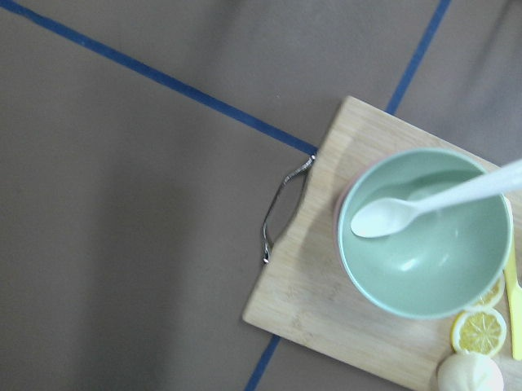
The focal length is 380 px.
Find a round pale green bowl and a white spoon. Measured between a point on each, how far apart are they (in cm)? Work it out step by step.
Round pale green bowl: at (428, 270), depth ~ 33.5 cm
White spoon: at (385, 216), depth ~ 32.8 cm
Gap in the image plane ~ 6.4 cm
Depth gap = 33.5 - 32.8 = 0.7 cm
Total distance = sqrt(gap in the image plane**2 + depth gap**2) = sqrt(6.4**2 + 0.7**2) = 6.4 cm
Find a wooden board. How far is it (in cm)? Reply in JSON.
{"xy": [305, 300], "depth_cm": 36.6}
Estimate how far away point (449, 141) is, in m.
0.370
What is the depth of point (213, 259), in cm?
36.5
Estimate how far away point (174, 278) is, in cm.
36.5
